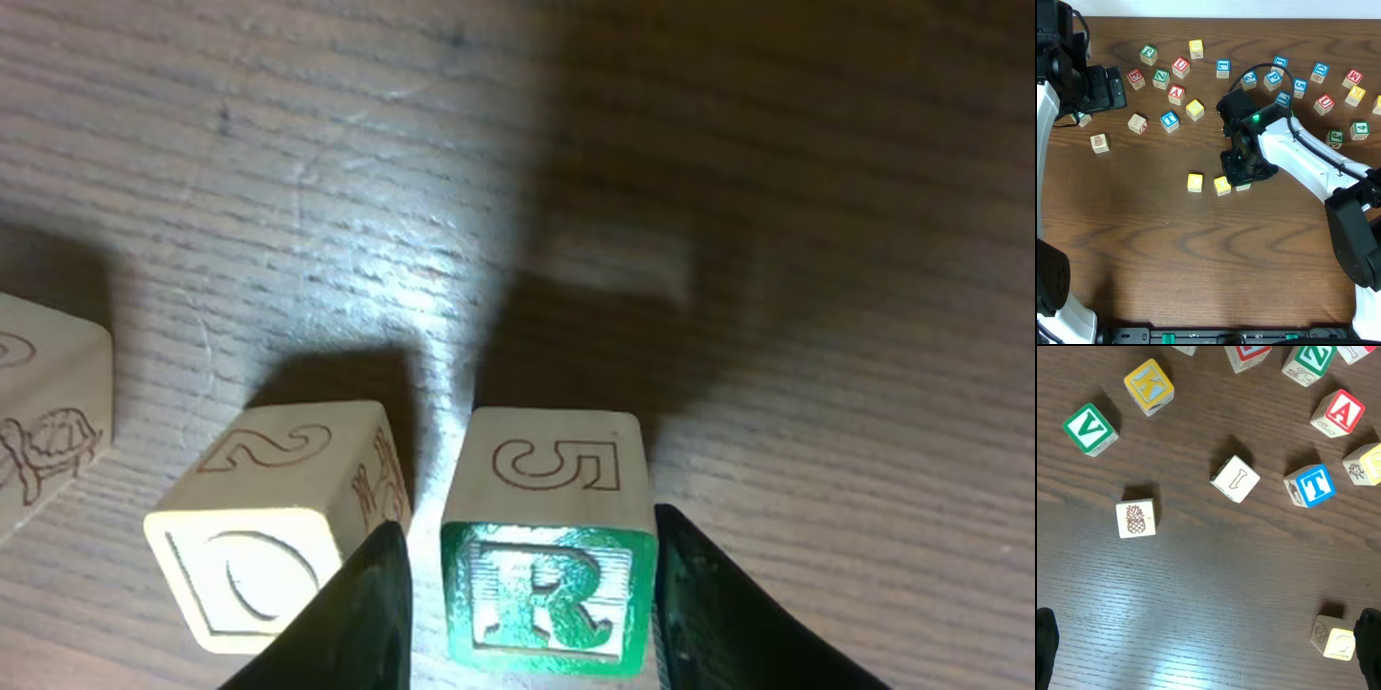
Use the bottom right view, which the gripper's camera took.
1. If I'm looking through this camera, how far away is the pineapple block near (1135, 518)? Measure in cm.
Approximately 26.1 centimetres.
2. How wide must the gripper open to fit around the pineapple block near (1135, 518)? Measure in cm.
Approximately 3.3 centimetres.
